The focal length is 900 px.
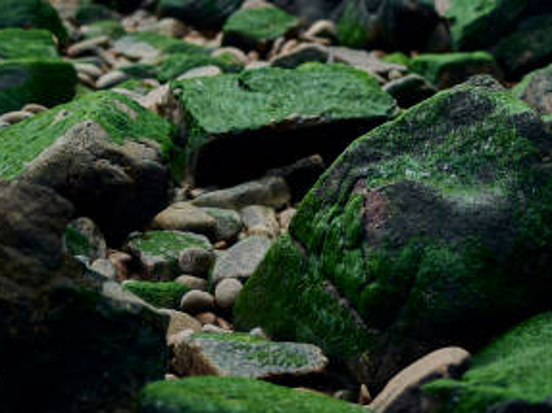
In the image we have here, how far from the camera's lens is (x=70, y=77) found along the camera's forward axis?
5455 mm

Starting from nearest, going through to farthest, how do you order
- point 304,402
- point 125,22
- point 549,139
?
point 304,402 → point 549,139 → point 125,22

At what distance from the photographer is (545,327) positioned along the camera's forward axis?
8.45 ft

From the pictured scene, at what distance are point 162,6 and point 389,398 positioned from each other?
19.0 feet

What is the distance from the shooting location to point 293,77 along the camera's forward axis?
460cm

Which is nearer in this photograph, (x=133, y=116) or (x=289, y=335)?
(x=289, y=335)

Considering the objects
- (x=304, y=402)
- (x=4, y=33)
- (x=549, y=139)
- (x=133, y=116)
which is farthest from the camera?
(x=4, y=33)

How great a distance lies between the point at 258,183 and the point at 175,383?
6.05ft

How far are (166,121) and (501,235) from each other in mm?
2214

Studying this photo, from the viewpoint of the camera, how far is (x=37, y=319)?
2443 millimetres

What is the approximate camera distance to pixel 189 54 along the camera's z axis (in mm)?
6167

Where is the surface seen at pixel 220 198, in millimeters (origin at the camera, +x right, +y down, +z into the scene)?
(-253, -36, 4151)

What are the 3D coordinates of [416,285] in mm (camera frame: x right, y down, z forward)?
(424, 238, 2719)

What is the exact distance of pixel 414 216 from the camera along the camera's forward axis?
2829mm

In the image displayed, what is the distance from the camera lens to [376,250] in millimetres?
2805

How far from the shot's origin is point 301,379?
8.99 ft

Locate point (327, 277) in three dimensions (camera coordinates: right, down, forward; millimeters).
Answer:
(169, 229, 2928)

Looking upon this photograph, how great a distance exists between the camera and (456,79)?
5335mm

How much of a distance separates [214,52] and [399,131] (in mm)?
3446

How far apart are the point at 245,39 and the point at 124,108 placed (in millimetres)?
2469

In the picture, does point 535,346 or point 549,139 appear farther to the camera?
point 549,139

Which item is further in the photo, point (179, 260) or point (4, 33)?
point (4, 33)

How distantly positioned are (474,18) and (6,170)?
10.9 ft
